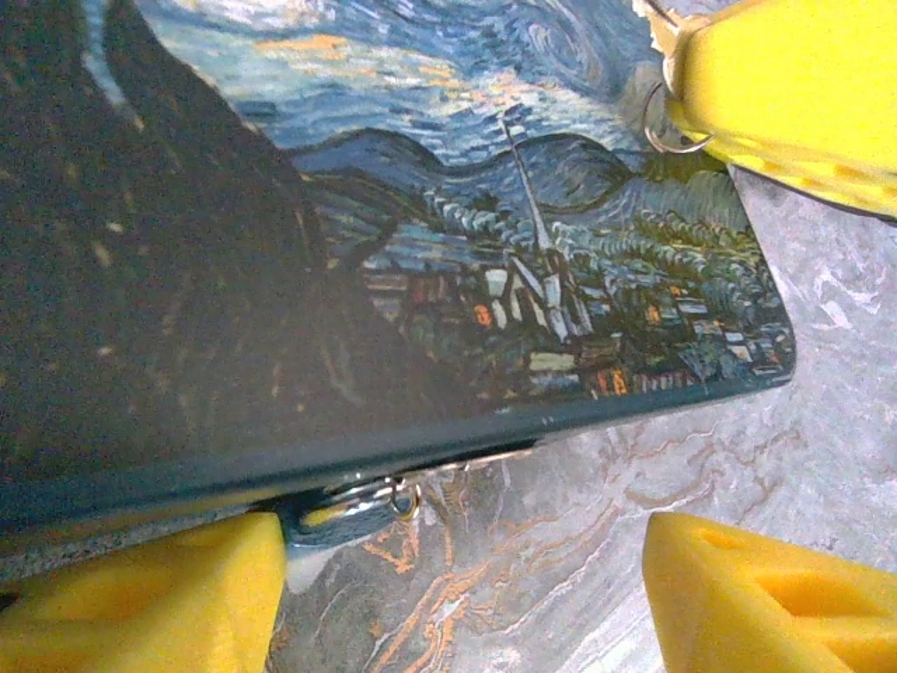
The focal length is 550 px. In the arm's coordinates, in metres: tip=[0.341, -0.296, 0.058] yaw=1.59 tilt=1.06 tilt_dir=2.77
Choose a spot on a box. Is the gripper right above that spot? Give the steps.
Box: at (421, 253)
Where the gripper would land: (363, 564)
Gap right in the image ≈ -0.031 m (measured parallel to the ground, though from here the point appears right of the landing spot)
Gap up in the image ≈ 0.025 m
Image right, in the arm's axes = (cos(yaw), sin(yaw)) = (cos(1.59), sin(1.59)) = (-0.019, 1.000)
Image up, in the arm's axes = (-sin(yaw), cos(yaw)) = (-1.000, -0.019)
Move = gap right × image right + gap up × image up = -0.031 × (-0.019, 1.000) + 0.025 × (-1.000, -0.019) = (-0.024, -0.031) m
Target = tip + move = (0.341, -0.296) + (-0.024, -0.031) = (0.317, -0.327) m
Length of the move = √((-0.024)² + (-0.031)²) = 0.039 m
Lined up (within 0.02 m)? 0.039 ≥ 0.02, so no
